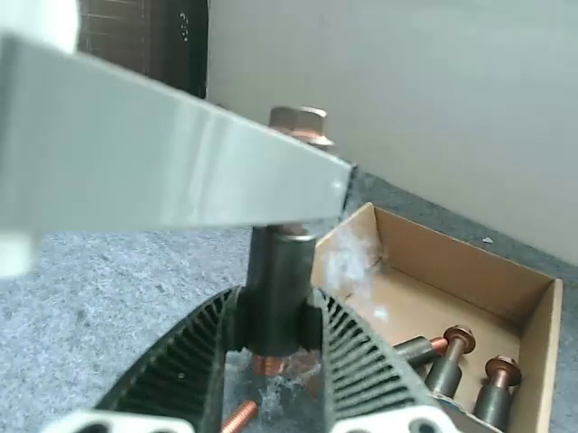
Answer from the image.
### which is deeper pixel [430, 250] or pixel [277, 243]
Pixel [430, 250]

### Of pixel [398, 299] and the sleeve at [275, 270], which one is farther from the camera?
Pixel [398, 299]

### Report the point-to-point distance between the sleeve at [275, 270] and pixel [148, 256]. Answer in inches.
10 inches

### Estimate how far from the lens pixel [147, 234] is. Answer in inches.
14 inches

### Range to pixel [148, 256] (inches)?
13 inches

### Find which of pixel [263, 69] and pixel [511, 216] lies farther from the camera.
Pixel [263, 69]

